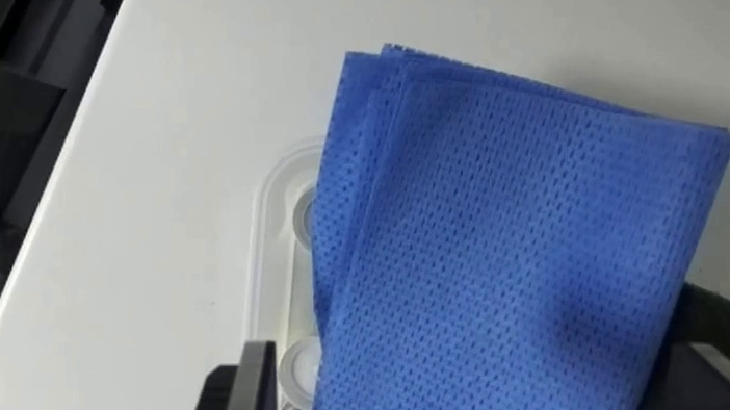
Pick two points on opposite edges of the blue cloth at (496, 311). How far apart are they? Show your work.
True size ≈ 11.9 cm
Opposite edges: (314, 265), (656, 352)
Apparent size = √((656 − 314)² + (352 − 265)²) = 353 px
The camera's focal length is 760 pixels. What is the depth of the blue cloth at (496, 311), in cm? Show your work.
Depth = focal length × true size / apparent size = 760 × 11.9 / 353 = 25.6 cm
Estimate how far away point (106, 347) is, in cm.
31.7
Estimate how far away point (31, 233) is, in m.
0.310
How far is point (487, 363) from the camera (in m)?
0.255
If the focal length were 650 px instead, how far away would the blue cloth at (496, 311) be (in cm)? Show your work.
Depth = focal length × true size / apparent size = 650 × 11.9 / 353 = 21.9 cm
